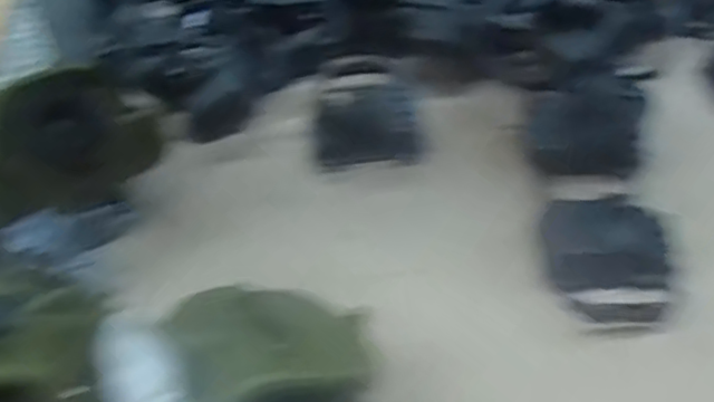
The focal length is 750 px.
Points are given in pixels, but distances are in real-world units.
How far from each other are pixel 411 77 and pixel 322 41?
0.210ft

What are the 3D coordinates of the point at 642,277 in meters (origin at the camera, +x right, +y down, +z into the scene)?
(0.143, 0.038, 0.376)

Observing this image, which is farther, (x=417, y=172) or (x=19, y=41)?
(x=19, y=41)

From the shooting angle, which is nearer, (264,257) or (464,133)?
(264,257)

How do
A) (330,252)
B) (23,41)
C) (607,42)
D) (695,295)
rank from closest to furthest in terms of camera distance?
(695,295) → (330,252) → (607,42) → (23,41)

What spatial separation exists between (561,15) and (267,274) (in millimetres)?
233

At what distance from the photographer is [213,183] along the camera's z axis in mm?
441

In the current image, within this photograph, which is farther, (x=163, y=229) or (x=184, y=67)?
(x=184, y=67)

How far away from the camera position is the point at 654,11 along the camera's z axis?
455mm

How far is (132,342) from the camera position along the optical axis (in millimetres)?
259

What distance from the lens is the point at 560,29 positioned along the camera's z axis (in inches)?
17.90

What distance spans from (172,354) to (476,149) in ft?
0.844

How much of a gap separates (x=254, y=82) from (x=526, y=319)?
225mm

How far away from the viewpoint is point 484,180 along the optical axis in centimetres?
44.2

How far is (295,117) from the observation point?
49.0 centimetres

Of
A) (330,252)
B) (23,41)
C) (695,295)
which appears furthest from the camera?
(23,41)

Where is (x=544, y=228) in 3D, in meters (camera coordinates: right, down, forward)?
(0.100, 0.015, 0.397)

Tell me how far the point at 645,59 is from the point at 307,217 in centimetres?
23.4

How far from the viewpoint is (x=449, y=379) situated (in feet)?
1.193

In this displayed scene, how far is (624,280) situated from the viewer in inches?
14.79

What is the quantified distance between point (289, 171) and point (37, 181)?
0.141 m

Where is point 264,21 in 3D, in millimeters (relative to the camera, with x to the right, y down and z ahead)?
(-59, -116, 483)

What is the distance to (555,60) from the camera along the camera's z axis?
437 millimetres
